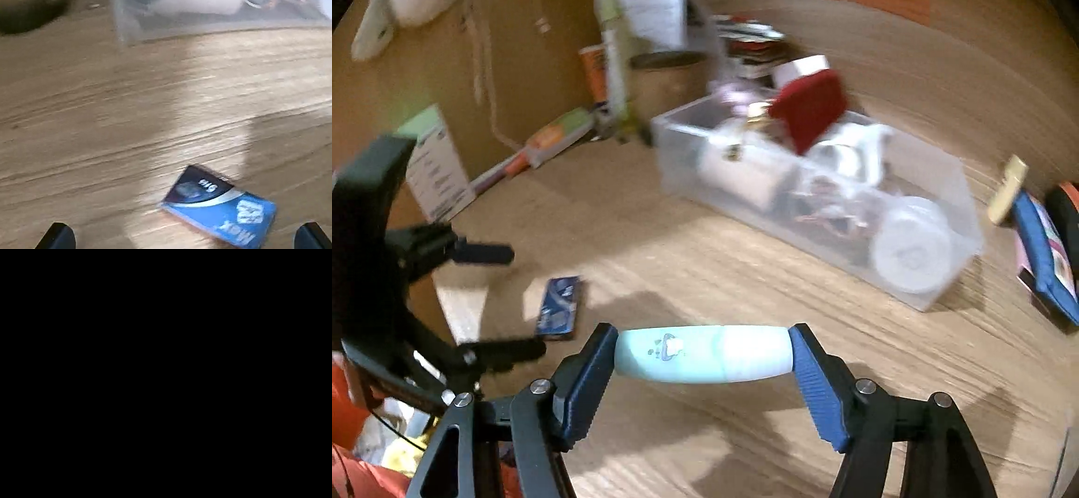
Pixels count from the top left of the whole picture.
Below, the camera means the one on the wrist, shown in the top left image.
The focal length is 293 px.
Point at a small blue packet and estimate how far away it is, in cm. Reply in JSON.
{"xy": [219, 209], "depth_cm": 12.6}
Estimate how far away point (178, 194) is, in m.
0.131
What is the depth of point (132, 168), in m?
0.147
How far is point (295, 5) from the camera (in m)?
0.218
